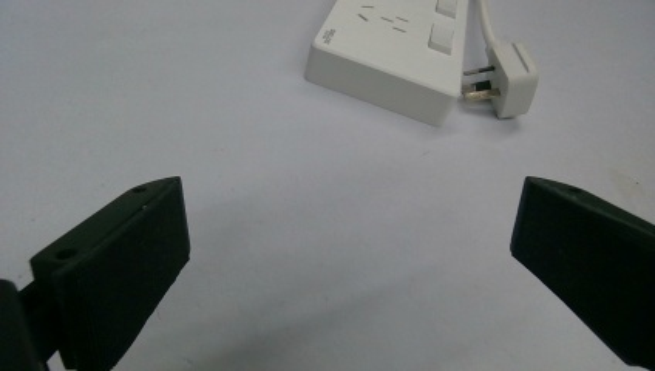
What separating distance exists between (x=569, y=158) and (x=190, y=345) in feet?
0.744

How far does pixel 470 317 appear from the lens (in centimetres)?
13.9

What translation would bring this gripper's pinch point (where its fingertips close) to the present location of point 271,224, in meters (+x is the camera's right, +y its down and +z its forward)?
(-0.034, 0.009, 0.031)

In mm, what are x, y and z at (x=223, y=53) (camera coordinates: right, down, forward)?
(-62, -79, 199)

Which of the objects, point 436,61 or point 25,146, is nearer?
point 25,146

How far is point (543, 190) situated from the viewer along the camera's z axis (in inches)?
3.22

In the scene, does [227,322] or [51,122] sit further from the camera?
[51,122]

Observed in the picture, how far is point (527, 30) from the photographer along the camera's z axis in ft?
0.931

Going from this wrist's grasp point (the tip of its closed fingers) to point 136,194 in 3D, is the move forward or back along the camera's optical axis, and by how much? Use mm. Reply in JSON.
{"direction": "back", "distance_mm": 35}

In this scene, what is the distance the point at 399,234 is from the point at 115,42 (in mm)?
187

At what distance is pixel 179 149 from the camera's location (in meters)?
0.157

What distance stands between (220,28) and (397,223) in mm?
164

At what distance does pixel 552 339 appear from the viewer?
14.0 centimetres

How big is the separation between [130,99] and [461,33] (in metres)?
0.199

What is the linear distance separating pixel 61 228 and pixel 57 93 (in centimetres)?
7.5

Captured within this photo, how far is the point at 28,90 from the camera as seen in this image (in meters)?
0.159

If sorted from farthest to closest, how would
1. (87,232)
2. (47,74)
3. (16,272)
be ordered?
1. (47,74)
2. (16,272)
3. (87,232)

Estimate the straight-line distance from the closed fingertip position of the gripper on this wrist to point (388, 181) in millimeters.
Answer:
61

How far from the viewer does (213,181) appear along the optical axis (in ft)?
0.495

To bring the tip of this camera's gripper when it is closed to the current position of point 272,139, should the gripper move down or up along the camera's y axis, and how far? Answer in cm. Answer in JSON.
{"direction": "up", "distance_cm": 3.1}

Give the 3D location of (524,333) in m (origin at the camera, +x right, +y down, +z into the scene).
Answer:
(0.082, 0.062, 0.139)

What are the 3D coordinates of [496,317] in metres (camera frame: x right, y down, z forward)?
(0.071, 0.056, 0.141)

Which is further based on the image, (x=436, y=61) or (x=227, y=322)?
(x=436, y=61)

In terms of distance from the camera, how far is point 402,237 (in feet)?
0.503

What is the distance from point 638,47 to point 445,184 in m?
0.291

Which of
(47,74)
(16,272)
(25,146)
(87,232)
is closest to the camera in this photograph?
(87,232)

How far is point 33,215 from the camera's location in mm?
128
